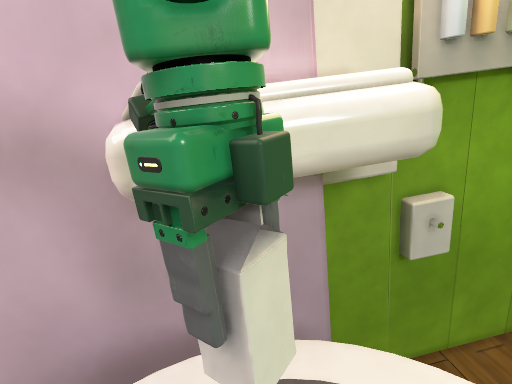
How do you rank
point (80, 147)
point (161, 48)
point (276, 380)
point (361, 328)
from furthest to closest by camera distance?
point (361, 328) > point (80, 147) > point (276, 380) > point (161, 48)

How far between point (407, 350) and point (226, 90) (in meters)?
1.516

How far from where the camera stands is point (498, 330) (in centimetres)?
133.4

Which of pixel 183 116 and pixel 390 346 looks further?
pixel 390 346

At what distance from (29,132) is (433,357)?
5.504 ft

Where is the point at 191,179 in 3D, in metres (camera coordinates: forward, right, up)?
(0.134, -0.030, 0.006)

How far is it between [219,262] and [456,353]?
159.1cm

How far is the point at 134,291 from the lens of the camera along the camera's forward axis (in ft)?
2.505

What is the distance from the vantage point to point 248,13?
0.129m

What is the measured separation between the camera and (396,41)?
0.807 meters

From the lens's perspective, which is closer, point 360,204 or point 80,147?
point 80,147

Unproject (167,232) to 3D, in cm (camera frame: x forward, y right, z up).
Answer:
(15.8, -4.9, -2.2)

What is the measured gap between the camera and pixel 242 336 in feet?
0.589

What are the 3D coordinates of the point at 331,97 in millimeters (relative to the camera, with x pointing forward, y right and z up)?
(532, 140, 175)

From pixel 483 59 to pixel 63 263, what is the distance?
1321 millimetres

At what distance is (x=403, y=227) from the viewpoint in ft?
3.447

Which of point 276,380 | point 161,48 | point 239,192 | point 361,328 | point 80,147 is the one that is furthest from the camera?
point 361,328

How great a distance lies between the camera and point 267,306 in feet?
0.619

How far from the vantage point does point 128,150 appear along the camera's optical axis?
0.492 feet

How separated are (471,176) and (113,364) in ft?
4.414

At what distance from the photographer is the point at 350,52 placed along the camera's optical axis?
2.605ft

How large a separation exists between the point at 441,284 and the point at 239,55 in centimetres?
137.8

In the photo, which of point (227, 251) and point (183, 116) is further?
point (227, 251)
